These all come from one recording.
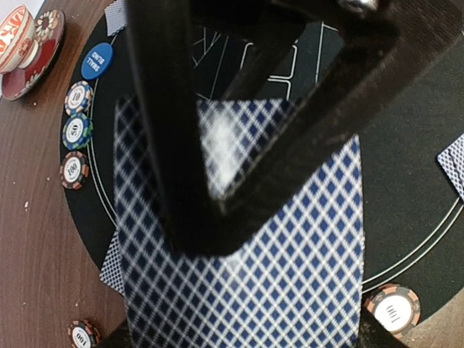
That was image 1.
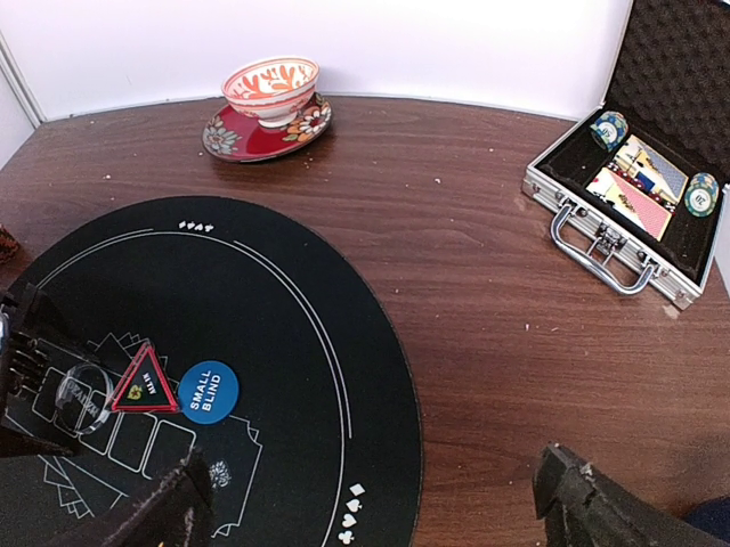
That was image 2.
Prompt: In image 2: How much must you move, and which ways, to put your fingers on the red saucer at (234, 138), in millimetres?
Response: Left: 165 millimetres, up: 62 millimetres and forward: 389 millimetres

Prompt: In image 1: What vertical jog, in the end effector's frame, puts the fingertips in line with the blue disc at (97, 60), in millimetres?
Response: Up: 69 millimetres

